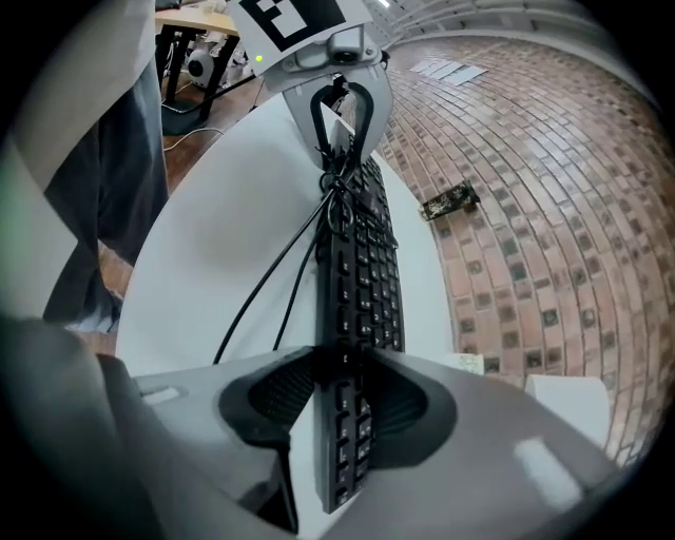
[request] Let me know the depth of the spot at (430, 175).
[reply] 0.606 m
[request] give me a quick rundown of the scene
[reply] Two grippers are at either end of a black keyboard over a white table, with a bundled black cable at the far end. A person in dark trousers is on the left, and the floor on the right is patterned like brick. There's another table with some equipment in the background at the top left.
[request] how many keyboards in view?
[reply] Just one
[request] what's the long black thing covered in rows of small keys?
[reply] A computer keyboard
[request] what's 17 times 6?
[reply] 17 times 6 is 102.
